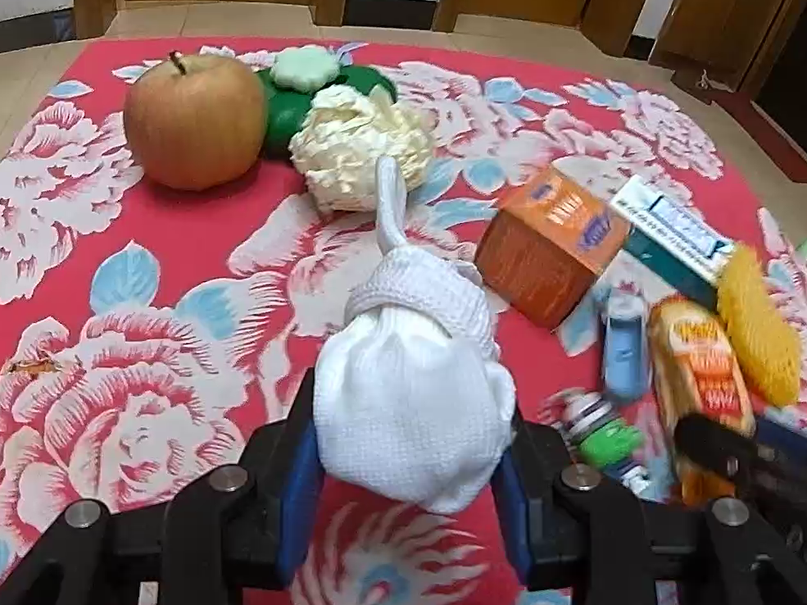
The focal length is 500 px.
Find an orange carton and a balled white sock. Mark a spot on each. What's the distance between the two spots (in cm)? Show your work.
Orange carton: at (543, 245), depth ≈ 19.5 cm
Balled white sock: at (412, 409), depth ≈ 8.5 cm
Offset in the image plane ≈ 6.0 cm
Depth offset = 19.5 - 8.5 = 11.0 cm
Total distance = sqrt(offset in the image plane^2 + depth offset^2) = sqrt(6.0^2 + 11.0^2) = 12.5 cm
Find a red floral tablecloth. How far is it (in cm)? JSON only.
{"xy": [92, 286], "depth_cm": 18.3}
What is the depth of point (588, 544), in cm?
6.4
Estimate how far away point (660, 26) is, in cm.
206.8
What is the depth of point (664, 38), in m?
2.101
